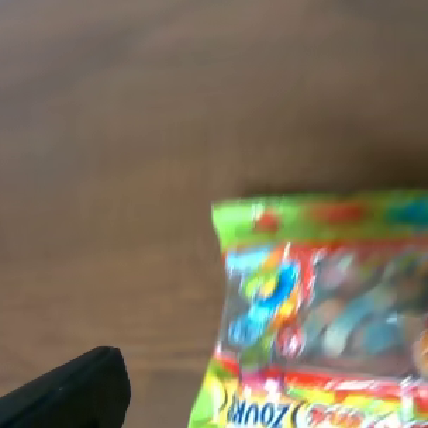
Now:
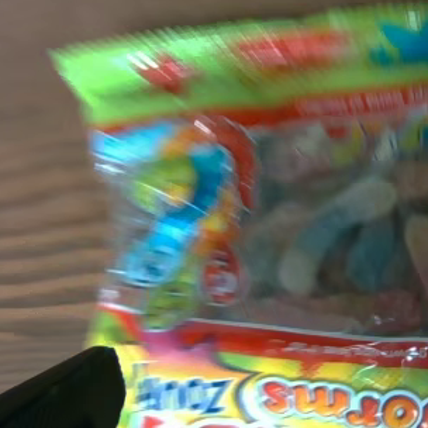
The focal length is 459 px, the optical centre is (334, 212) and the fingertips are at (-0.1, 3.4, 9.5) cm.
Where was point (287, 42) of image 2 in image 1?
[338, 208]
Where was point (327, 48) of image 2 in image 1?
[359, 212]
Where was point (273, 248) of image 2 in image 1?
[322, 324]
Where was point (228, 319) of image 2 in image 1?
[294, 365]
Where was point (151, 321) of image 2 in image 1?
[243, 366]
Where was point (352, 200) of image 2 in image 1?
[369, 299]
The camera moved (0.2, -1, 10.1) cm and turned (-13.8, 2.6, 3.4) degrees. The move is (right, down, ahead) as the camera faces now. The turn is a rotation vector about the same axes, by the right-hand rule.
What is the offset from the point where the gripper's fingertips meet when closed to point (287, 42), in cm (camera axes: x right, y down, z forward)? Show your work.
In image 1: (338, 208)
Lens distortion: small
Without the rotation = (338, 208) rotated by (13.8, -2.6, -3.4) degrees = (313, 95)
Parallax in y = 95 - 42 = 53 px
Pixels from centre = 95 - 212 = -117 px
Depth = (focal length * move down - pixels from centre * move ahead) / parallax = (459 * (-1) - (-117) * 10.1) / 53 = (-459 - (-1181.7)) / 53 = 722.7 / 53 = 13.6 cm
Right of the camera = (x - centre x) * depth / focal length = (287 - 334) * 13.6 / 459 = -1.4 cm
Down from the camera = (y - centre y) * depth / focal length = (42 - 212) * 13.6 / 459 = -5.0 cm
From the fingertips = (right, down, depth) - fingertips = (-1.4, -5.0, 13.6) - (-0.1, 3.4, 9.5) = (-1.3, -8.4, 4.1) cm
Between the fingers? no
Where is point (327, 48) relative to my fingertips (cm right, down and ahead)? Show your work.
In image 1: (359, 212)
Lens distortion: small
Without the rotation = (359, 212) rotated by (13.8, -2.6, -3.4) degrees = (335, 98)
Parallax in y = 98 - 48 = 50 px
Pixels from centre = 98 - 212 = -114 px
Depth = (focal length * move down - pixels from centre * move ahead) / parallax = (459 * (-1) - (-114) * 10.1) / 50 = (-459 - (-1151.4)) / 50 = 692.4 / 50 = 13.8 cm
Right of the camera = (x - centre x) * depth / focal length = (327 - 334) * 13.8 / 459 = -0.2 cm
Down from the camera = (y - centre y) * depth / focal length = (48 - 212) * 13.8 / 459 = -4.9 cm
From the fingertips = (right, down, depth) - fingertips = (-0.2, -4.9, 13.8) - (-0.1, 3.4, 9.5) = (-0.1, -8.3, 4.3) cm
Between the fingers? no
